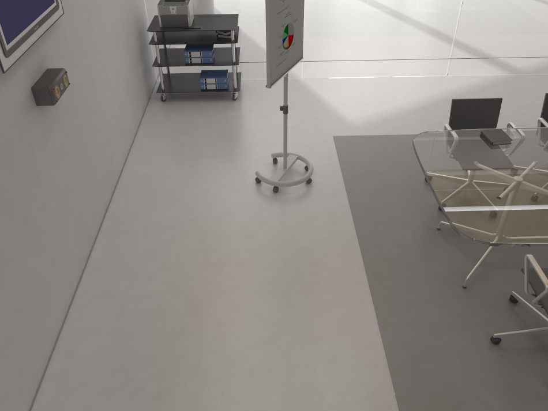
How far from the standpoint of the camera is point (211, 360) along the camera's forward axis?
10.4 feet

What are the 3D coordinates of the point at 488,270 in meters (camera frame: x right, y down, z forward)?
(1.58, 0.48, 3.78)

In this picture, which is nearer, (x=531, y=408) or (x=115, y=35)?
(x=531, y=408)

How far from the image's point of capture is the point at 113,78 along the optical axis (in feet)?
15.4

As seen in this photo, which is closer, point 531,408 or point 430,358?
point 531,408

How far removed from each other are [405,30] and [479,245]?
3.33 m

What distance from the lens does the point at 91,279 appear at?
374 cm

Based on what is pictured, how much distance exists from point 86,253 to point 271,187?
169 cm

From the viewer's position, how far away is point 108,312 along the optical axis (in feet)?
11.5

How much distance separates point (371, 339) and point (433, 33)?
4423 millimetres

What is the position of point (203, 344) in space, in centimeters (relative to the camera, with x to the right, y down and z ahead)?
(-45, 89, 328)

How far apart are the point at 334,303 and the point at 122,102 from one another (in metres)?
2.91

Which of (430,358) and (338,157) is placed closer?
(430,358)

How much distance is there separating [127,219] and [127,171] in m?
0.76

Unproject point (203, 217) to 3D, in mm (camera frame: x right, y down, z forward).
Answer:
(-591, 102, 4313)

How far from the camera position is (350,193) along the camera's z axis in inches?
180

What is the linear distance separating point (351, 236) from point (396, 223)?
415 millimetres

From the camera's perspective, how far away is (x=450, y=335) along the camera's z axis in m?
3.31

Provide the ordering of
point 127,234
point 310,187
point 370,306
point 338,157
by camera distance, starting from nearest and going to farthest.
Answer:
point 370,306
point 127,234
point 310,187
point 338,157

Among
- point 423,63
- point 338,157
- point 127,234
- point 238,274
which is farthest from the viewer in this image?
point 423,63

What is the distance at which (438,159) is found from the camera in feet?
12.0

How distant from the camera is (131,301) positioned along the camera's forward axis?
3.57 metres

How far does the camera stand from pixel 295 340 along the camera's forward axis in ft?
10.8
